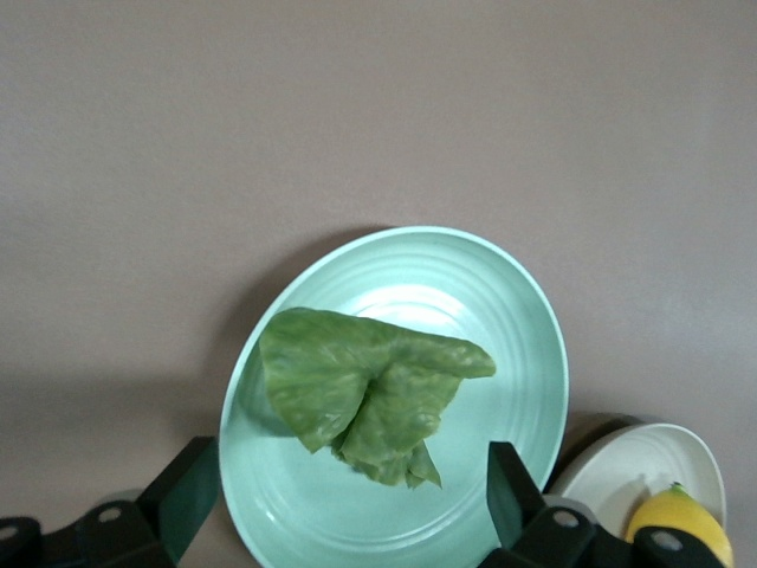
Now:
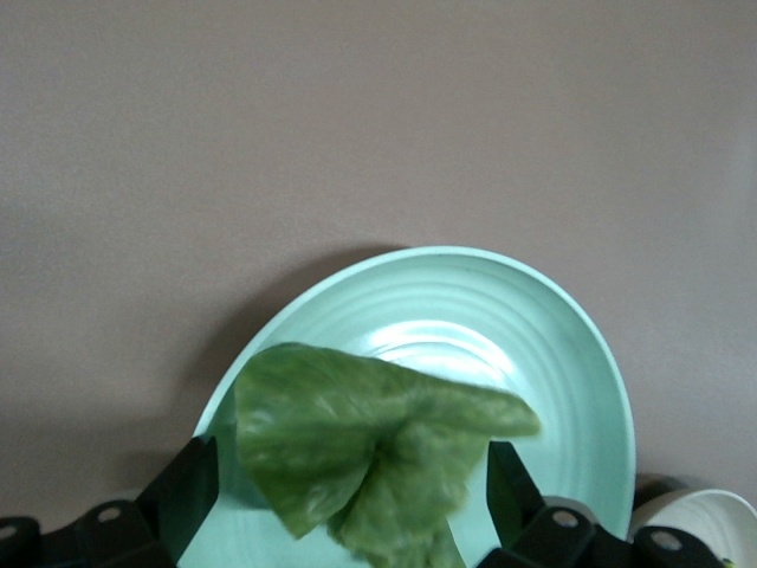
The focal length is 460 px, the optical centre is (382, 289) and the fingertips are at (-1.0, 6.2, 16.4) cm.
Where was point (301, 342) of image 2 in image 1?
[306, 306]
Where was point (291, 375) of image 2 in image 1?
[301, 332]
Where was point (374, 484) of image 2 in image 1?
[366, 411]
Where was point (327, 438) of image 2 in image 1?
[330, 378]
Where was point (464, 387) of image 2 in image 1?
[433, 337]
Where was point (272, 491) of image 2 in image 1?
[292, 419]
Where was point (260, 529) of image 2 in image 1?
[280, 451]
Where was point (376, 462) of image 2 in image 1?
[368, 395]
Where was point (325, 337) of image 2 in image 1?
[324, 301]
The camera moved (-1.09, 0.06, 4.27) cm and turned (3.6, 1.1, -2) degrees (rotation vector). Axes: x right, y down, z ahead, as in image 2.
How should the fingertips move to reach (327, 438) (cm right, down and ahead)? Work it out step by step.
Match in image 1: (330, 378)
Lens distortion: small
Without the rotation = (330, 378) rotated by (-3.6, -1.1, 2) degrees = (317, 407)
Disparity in y = 407 - 438 = -31 px
Pixels from centre = 407 - 289 = 118 px
Depth = (focal length * move down - pixels from centre * move ahead) / disparity = (460 * 0.06 - 118 * 4.27) / (-31) = (27.6 - 503.86) / (-31) = -476.26 / (-31) = 15.4 cm
Right of the camera = (x - centre x) * depth / focal length = (327 - 382) * 15.4 / 460 = -1.8 cm
Down from the camera = (y - centre y) * depth / focal length = (438 - 289) * 15.4 / 460 = 5.0 cm
From the fingertips = (right, down, depth) - fingertips = (-1.8, 5.0, 15.4) - (-1.0, 6.2, 16.4) = (-0.8, -1.2, -1.0) cm
Between the fingers? maybe
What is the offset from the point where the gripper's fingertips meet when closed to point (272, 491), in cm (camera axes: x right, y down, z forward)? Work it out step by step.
Match in image 1: (292, 419)
Lens distortion: small
Without the rotation = (292, 419) rotated by (-3.6, -1.1, 2) degrees = (276, 448)
Disparity in y = 448 - 491 = -43 px
Pixels from centre = 448 - 289 = 159 px
Depth = (focal length * move down - pixels from centre * move ahead) / disparity = (460 * 0.06 - 159 * 4.27) / (-43) = (27.6 - 678.93) / (-43) = -651.33 / (-43) = 15.1 cm
Right of the camera = (x - centre x) * depth / focal length = (272 - 382) * 15.1 / 460 = -3.6 cm
Down from the camera = (y - centre y) * depth / focal length = (491 - 289) * 15.1 / 460 = 6.6 cm
From the fingertips = (right, down, depth) - fingertips = (-3.6, 6.6, 15.1) - (-1.0, 6.2, 16.4) = (-2.6, 0.4, -1.3) cm
Between the fingers? maybe
